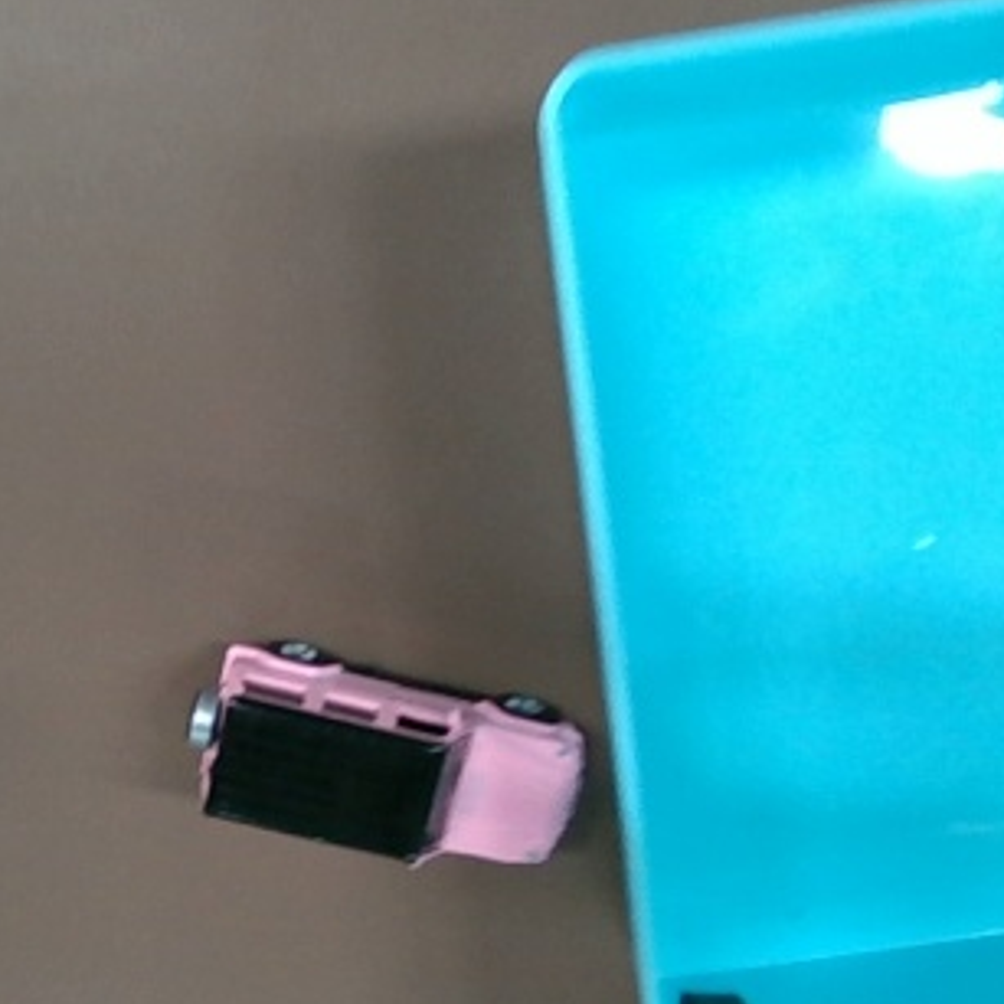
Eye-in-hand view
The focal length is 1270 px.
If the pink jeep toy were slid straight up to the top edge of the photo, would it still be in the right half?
no

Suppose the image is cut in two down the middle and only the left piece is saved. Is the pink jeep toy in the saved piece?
yes

